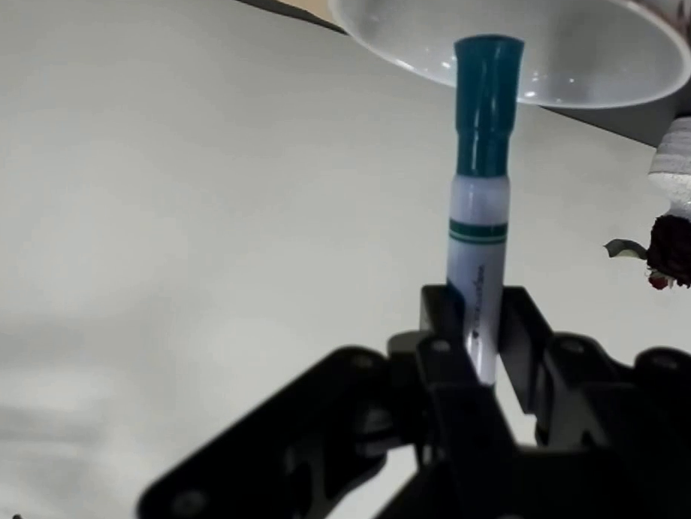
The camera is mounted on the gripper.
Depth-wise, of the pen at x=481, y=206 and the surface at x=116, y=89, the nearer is the pen at x=481, y=206.
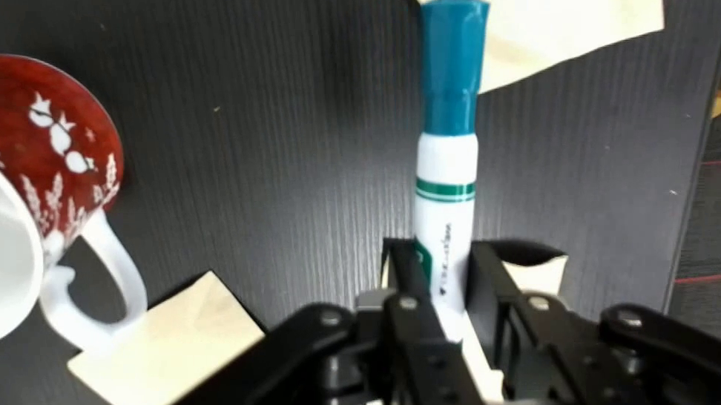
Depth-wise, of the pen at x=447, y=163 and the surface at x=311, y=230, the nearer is the pen at x=447, y=163.
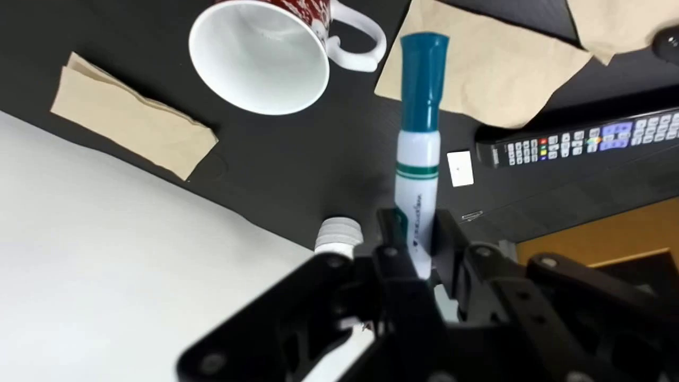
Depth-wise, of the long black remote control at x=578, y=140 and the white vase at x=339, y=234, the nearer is the long black remote control.
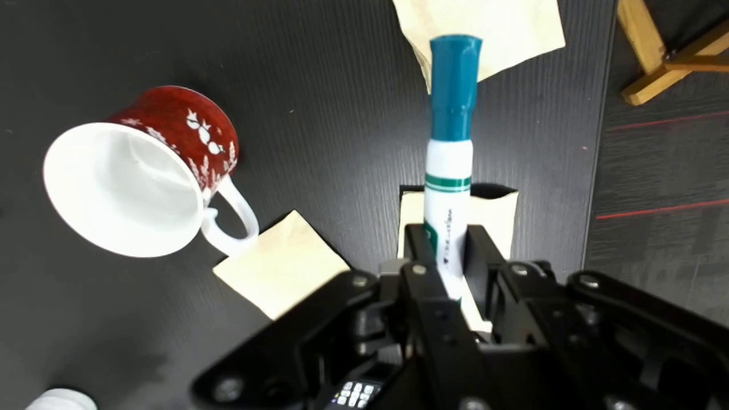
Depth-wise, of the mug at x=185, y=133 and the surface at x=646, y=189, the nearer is the mug at x=185, y=133.
